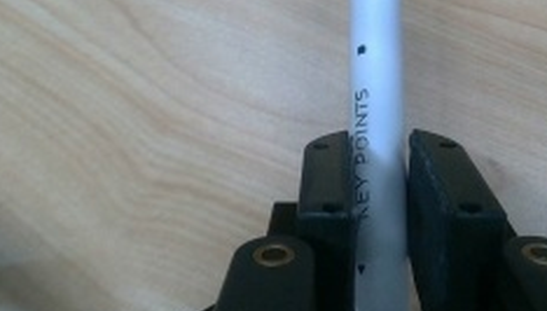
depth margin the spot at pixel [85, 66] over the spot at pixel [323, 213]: 92 mm
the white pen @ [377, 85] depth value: 108 mm
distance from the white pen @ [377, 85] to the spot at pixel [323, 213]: 42 mm
